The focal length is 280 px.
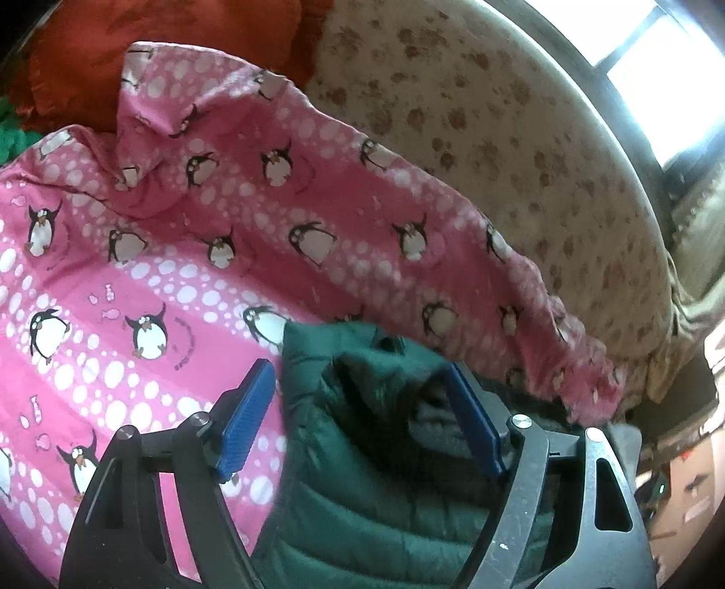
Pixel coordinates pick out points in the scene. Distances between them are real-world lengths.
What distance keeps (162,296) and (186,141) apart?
16.8 centimetres

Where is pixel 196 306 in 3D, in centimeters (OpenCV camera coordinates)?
(-15.7, 0.9, 23.8)

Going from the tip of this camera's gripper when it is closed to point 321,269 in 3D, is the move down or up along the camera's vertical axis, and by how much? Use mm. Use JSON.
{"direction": "up", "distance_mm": 66}

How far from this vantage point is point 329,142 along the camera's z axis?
0.260 meters

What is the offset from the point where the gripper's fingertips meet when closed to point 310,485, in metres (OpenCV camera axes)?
(-0.034, 0.097, 0.032)

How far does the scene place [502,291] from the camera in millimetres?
342

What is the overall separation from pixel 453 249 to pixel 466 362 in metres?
0.170

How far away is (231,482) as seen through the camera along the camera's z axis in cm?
15.8

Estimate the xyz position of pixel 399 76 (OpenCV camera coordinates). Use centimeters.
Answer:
(5.2, -28.7, 27.7)

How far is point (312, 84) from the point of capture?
29.8 centimetres

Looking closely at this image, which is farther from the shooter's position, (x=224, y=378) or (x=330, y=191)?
(x=330, y=191)

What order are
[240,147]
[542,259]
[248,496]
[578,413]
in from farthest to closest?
[578,413]
[542,259]
[240,147]
[248,496]

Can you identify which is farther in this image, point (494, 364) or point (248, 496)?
point (494, 364)

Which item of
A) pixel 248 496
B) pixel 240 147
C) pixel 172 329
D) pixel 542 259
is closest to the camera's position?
pixel 248 496

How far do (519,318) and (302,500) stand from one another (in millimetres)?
356

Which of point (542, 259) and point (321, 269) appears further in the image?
point (542, 259)

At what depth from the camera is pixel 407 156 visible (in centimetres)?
31.7

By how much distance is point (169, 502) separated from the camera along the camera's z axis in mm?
119

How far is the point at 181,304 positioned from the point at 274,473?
0.573 feet

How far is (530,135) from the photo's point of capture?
0.290m

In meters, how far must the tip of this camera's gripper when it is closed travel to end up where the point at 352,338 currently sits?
0.132

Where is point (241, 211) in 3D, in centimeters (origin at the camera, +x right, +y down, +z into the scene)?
(-13.7, -9.9, 29.4)

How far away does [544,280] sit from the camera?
0.363m

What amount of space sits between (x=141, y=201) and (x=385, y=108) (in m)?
0.313

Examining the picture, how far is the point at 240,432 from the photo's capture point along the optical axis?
78 mm

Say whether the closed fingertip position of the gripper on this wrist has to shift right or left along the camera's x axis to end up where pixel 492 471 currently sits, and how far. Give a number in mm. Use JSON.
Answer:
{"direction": "right", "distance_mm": 39}

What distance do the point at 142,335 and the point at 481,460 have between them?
256 mm
